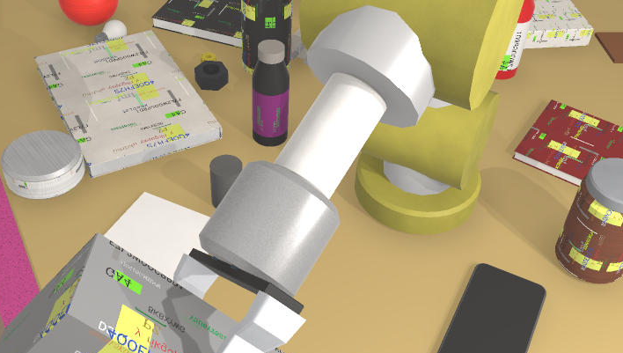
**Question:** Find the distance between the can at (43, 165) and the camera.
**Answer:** Around 805 mm.

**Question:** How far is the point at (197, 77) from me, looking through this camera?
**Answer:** Around 974 mm.

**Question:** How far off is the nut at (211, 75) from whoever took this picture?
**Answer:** Around 966 mm.

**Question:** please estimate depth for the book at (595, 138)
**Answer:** Around 922 mm.

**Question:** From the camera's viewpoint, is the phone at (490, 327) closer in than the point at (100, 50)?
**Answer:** Yep.

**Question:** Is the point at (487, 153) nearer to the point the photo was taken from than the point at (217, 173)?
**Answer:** Nope.

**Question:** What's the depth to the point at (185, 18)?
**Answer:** Around 1070 mm.

